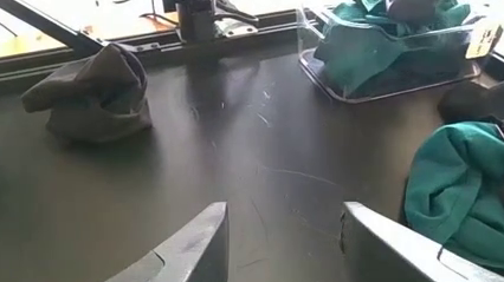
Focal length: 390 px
Before grasping the black towel at [92, 92], does the gripper need to go left?
[A] No [B] Yes
[B] Yes

Quick check: fingertips to the black towel at [92, 92], along the approach axis, how far?
[A] 84.6 cm [B] 28.8 cm [C] 49.3 cm [D] 16.8 cm
[B] 28.8 cm

